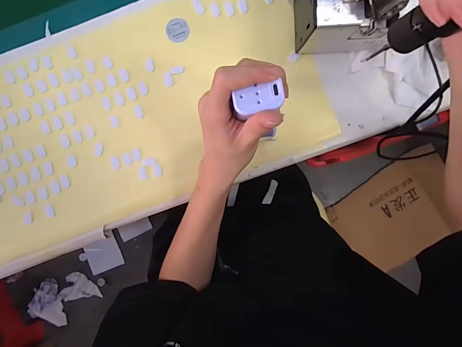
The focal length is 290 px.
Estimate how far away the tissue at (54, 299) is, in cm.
109.9
